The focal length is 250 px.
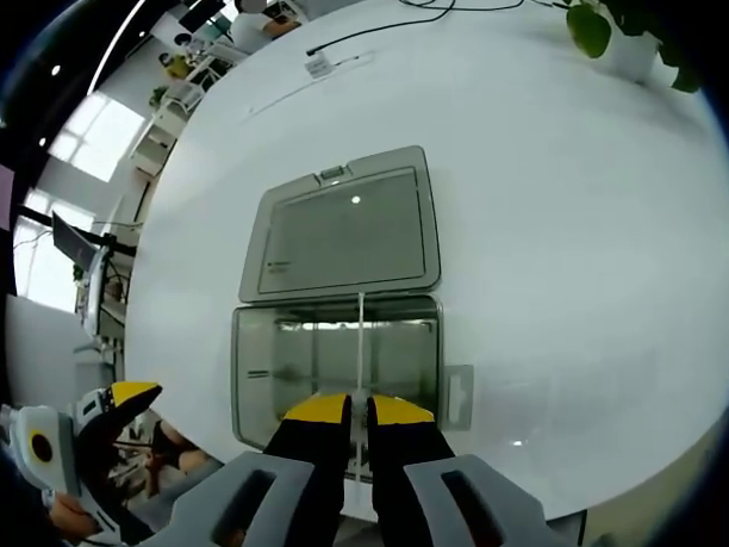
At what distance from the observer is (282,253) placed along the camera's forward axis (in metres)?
0.211

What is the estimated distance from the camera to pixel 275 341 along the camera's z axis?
0.726 ft

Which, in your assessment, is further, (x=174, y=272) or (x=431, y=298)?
(x=174, y=272)

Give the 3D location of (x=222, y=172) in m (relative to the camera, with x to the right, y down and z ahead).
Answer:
(-0.246, -0.179, 0.363)

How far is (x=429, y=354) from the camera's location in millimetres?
167

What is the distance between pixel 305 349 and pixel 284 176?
20.4cm

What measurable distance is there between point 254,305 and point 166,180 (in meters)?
0.680

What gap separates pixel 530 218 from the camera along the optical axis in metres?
0.161

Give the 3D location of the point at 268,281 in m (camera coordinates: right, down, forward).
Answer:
(-0.082, 0.007, 0.206)

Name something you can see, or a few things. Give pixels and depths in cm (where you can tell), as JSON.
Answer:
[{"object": "plastic box", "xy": [269, 373], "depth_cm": 21.2}, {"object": "thin clear divider", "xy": [361, 337]}, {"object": "table", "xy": [573, 230], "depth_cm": 14.3}]

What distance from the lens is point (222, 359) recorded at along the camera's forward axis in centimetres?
25.0

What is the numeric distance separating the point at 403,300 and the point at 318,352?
3.82 inches

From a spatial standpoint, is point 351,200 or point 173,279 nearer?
point 351,200

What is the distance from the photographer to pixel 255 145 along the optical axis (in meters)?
0.338

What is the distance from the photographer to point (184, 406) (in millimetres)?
268

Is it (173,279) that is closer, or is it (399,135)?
(399,135)

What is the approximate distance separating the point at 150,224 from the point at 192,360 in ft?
1.621

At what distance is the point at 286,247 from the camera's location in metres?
0.212
